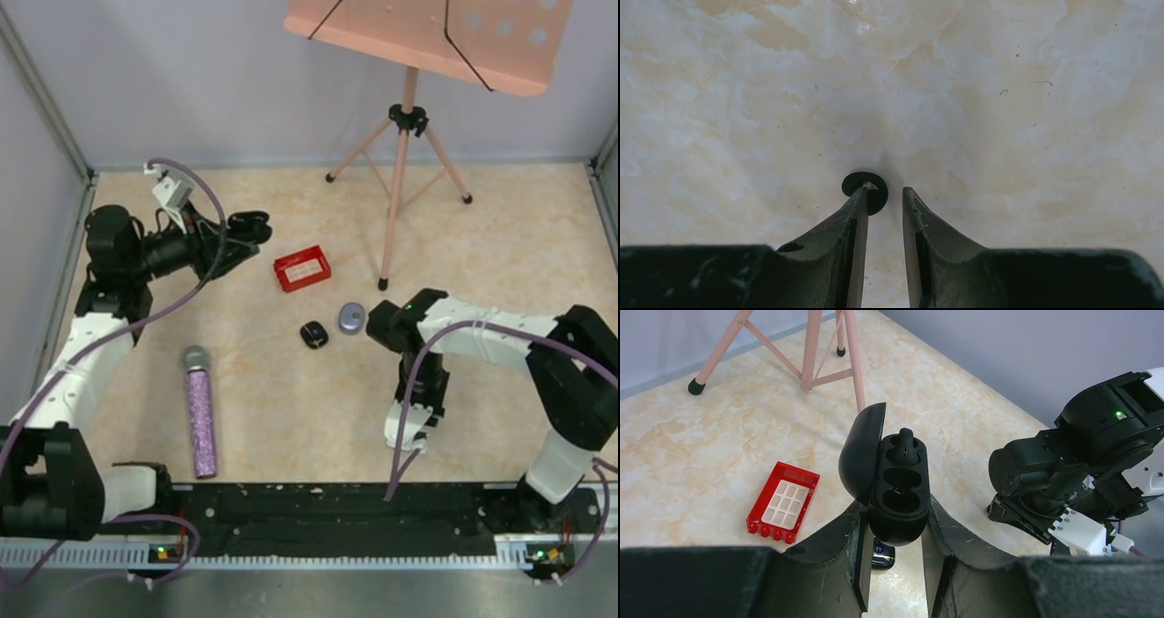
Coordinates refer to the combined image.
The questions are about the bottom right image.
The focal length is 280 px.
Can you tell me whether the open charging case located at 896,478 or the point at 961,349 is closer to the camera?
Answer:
The open charging case located at 896,478.
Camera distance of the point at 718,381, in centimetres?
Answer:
~48.4 centimetres.
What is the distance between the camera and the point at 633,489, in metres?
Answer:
~0.346 metres.
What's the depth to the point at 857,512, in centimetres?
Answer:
~10.9 centimetres.
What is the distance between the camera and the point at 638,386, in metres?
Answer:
~0.429 metres.
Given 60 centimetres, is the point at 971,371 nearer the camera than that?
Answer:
No.
